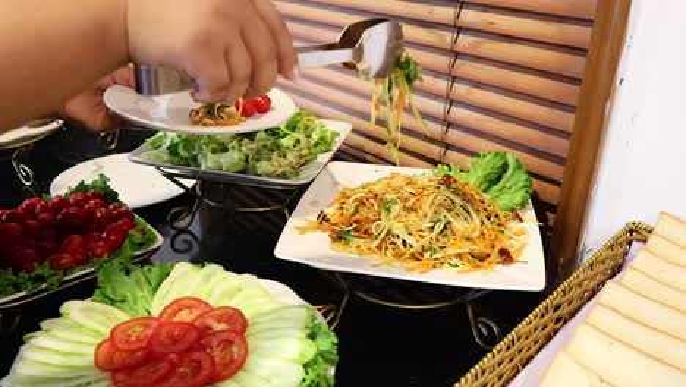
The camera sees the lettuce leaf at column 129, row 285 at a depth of one hundred five centimetres.
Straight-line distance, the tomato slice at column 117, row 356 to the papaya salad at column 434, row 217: forty-three centimetres.
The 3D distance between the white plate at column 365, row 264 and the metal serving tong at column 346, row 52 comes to twenty-five centimetres.
